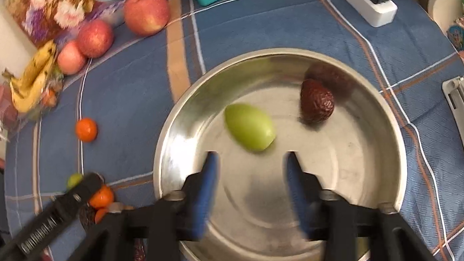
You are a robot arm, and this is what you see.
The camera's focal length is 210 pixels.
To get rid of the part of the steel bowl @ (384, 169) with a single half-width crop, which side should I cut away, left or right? Right
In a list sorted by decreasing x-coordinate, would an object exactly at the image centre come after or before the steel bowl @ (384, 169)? After
